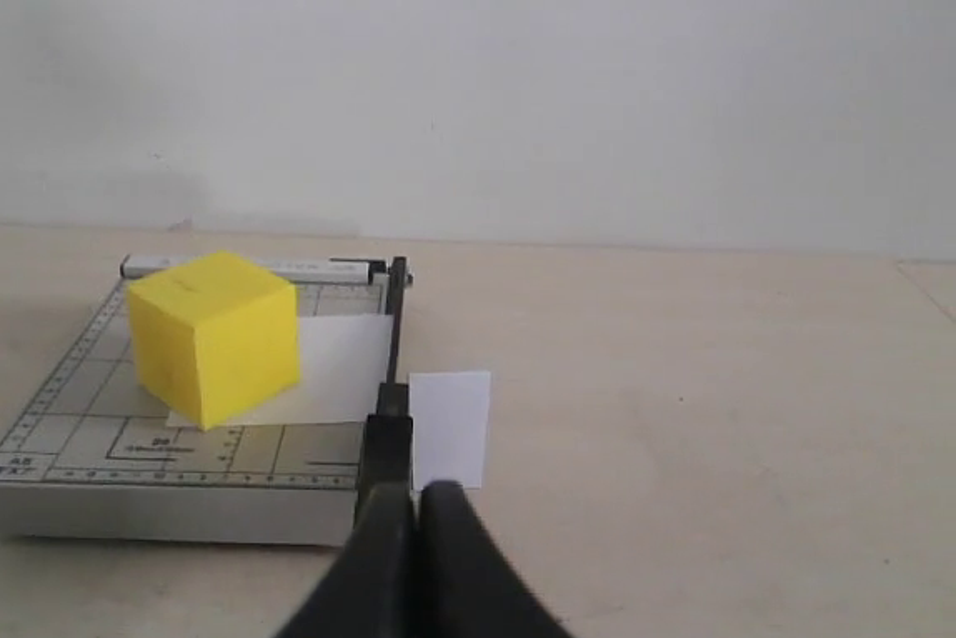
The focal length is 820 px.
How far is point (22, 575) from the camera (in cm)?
37.7
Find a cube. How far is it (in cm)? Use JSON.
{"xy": [214, 319], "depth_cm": 38.4}
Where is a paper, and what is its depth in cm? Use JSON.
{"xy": [435, 440], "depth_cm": 45.6}
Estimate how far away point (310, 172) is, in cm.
67.1
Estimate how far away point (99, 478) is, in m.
0.377
